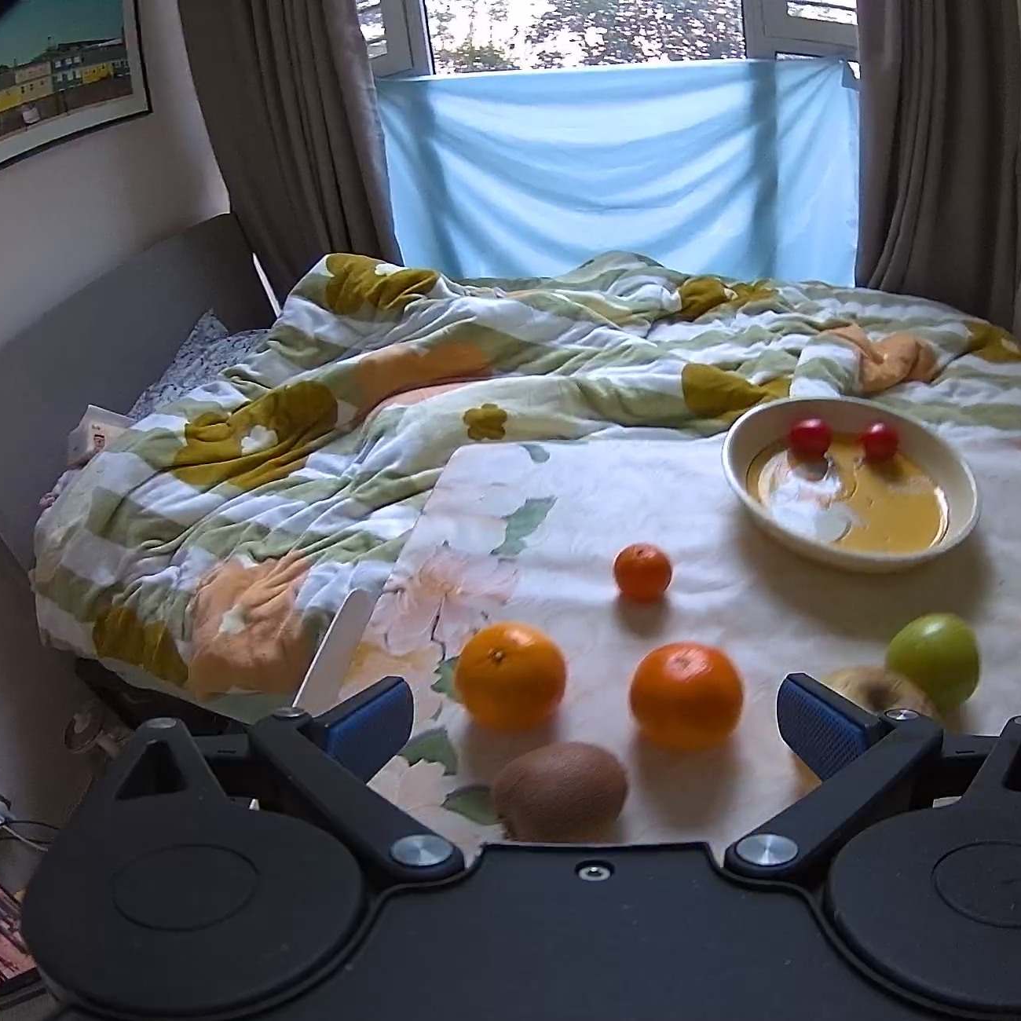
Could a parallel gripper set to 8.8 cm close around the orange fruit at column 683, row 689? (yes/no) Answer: yes
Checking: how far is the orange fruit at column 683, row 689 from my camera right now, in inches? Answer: It's roughly 10.6 in from the lens.
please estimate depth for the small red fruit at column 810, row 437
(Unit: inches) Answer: About 17.2 in.
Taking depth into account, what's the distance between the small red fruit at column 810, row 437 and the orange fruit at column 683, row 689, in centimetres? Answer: 26.3 cm or so.
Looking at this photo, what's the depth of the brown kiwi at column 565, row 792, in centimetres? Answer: Depth: 23.9 cm.
